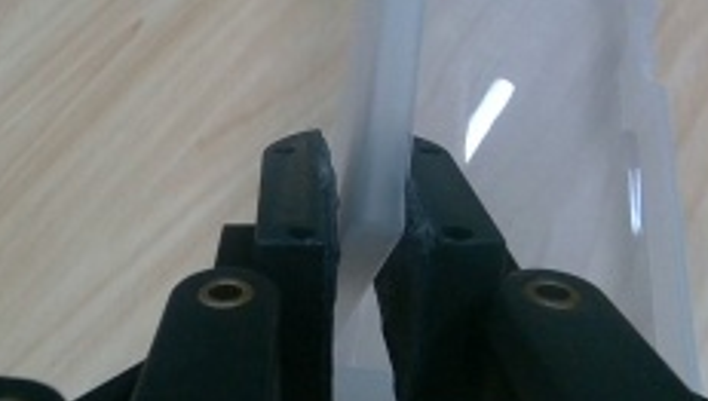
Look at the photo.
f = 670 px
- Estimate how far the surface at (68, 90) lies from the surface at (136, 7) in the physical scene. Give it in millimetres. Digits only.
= 39
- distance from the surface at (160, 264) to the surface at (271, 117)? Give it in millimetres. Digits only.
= 54
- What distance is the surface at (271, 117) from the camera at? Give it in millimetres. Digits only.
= 196
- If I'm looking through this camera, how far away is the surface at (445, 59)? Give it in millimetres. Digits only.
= 195
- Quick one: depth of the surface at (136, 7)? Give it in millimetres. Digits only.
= 227
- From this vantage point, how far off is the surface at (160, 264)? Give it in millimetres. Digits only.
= 178
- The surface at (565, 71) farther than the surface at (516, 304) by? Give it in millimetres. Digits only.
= 113
